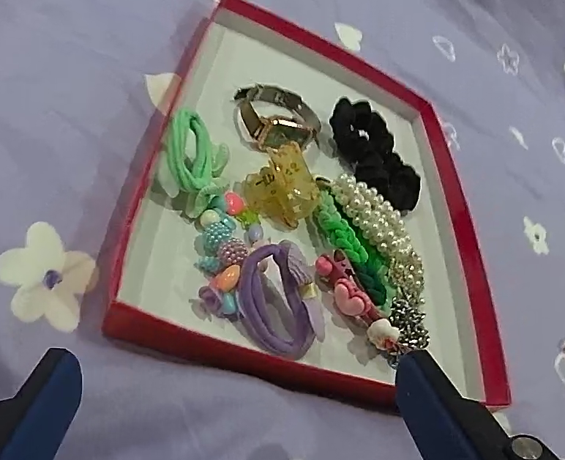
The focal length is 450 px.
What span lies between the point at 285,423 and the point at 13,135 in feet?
0.584

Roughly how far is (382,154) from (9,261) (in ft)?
0.837

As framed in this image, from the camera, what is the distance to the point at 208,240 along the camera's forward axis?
204mm

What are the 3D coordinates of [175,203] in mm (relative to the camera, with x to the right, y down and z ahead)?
(-52, -13, 215)

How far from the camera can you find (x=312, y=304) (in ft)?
0.644

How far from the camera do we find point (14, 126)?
0.623 feet

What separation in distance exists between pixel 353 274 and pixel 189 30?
0.707 feet

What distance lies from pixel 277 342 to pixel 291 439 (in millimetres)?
50

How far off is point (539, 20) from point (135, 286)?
0.688m

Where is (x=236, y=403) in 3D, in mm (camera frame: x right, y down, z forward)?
(-16, 62, 153)

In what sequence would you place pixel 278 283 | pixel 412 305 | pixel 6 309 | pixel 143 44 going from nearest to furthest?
pixel 6 309 < pixel 278 283 < pixel 412 305 < pixel 143 44

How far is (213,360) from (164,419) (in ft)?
0.099

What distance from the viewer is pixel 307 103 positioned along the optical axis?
33.4 centimetres

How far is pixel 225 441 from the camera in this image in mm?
143

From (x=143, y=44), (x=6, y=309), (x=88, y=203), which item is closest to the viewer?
(x=6, y=309)

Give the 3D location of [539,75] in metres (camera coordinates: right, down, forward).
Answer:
(0.401, -0.236, 0.587)

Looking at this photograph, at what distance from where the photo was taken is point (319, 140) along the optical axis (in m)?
0.315

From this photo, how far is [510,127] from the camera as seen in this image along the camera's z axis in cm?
50.5

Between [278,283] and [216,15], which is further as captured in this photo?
[216,15]

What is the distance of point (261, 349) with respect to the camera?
19.3 centimetres

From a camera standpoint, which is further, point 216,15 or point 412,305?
point 216,15

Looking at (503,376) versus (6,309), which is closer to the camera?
(6,309)

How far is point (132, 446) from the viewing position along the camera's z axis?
0.134m
